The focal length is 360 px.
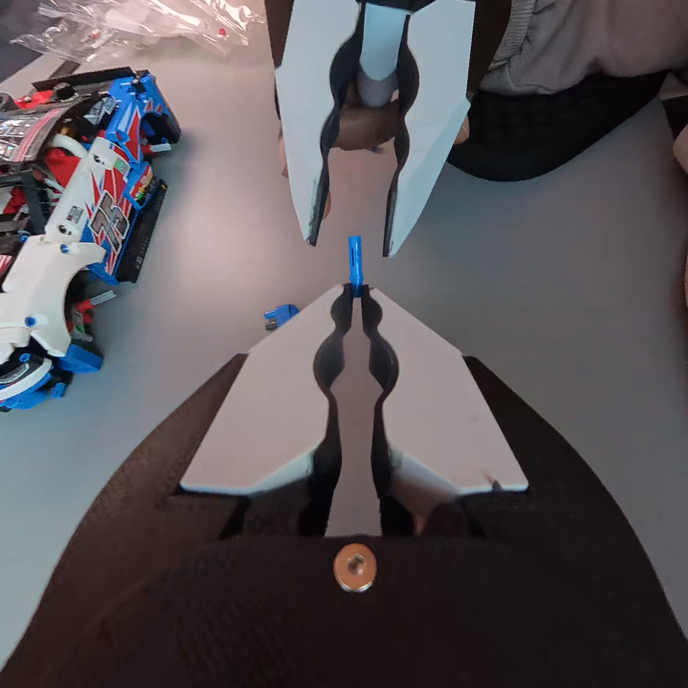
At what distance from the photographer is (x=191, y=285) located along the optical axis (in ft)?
0.796

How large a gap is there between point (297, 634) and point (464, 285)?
0.628ft

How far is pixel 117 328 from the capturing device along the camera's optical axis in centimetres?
23.7

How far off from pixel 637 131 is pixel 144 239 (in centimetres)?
35.9

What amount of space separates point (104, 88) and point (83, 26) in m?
0.236

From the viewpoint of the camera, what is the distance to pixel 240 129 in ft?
1.017

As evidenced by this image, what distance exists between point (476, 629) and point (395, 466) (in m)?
0.028

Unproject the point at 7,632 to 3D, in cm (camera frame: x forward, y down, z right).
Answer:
(17.3, 12.6, -14.8)

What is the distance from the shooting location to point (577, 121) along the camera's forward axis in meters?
0.222

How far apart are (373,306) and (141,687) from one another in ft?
0.316

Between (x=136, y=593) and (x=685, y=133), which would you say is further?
(x=685, y=133)

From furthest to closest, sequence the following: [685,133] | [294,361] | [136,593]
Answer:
[685,133] > [294,361] > [136,593]

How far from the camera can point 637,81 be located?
229 mm

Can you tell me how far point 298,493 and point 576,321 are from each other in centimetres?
18.0

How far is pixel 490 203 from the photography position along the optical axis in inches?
9.01

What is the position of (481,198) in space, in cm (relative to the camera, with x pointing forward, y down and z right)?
(23.2, -9.9, 9.3)

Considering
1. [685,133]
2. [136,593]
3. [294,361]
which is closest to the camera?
[136,593]

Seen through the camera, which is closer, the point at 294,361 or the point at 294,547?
the point at 294,547

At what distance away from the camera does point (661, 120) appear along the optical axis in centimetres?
23.2

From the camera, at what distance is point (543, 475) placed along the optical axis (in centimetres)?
6.7

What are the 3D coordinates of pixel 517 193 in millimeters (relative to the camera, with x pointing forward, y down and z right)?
(228, -101, 116)

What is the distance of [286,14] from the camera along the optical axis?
12.6 cm
